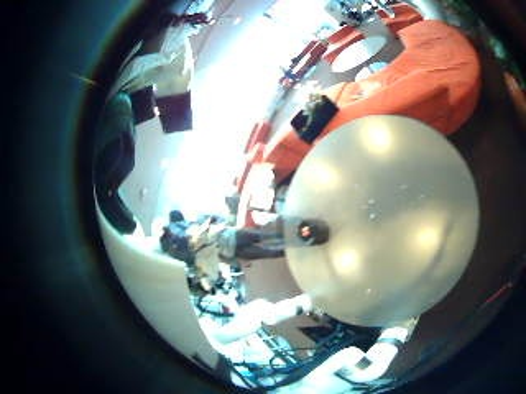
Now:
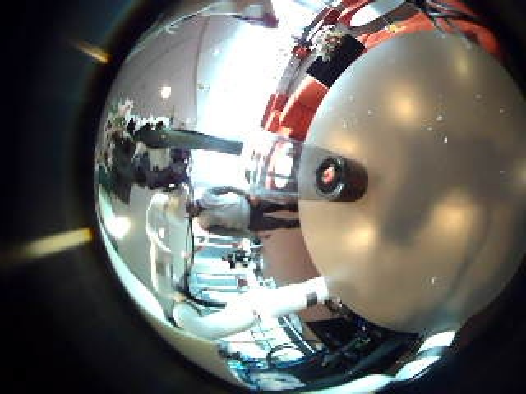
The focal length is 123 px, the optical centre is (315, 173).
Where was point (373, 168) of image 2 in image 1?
[333, 225]
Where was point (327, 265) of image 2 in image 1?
[308, 286]
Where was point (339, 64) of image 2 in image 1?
[317, 125]
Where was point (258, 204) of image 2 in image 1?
[244, 236]
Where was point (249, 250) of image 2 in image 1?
[229, 278]
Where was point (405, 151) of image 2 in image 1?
[350, 219]
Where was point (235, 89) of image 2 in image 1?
[222, 114]
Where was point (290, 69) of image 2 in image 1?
[274, 99]
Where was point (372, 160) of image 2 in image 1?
[332, 220]
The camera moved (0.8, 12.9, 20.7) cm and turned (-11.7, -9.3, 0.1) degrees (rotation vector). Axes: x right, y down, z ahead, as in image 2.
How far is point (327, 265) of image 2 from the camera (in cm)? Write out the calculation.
In image 1: (308, 286)
Lens distortion: too large to triangulate
Depth by eye ≈ 35.1 cm
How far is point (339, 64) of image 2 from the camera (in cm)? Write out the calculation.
In image 1: (317, 125)
Lens distortion: too large to triangulate
Depth by eye ≈ 59.1 cm
